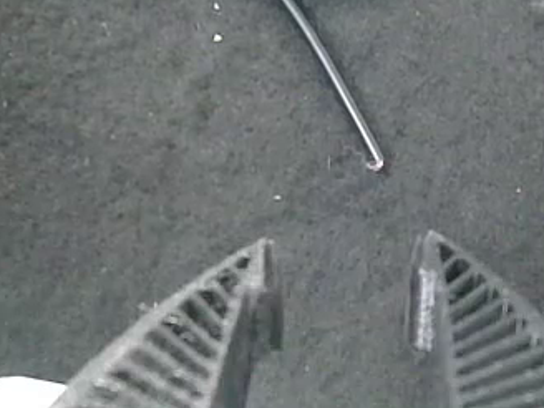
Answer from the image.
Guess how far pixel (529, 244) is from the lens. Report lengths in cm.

17.6 cm

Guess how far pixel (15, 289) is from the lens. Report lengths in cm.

18.8 cm

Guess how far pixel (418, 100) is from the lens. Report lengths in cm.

18.6 cm

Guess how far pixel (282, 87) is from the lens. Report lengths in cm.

19.0 cm

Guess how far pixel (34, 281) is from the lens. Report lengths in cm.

18.8 cm

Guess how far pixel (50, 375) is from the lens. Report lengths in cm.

18.4 cm

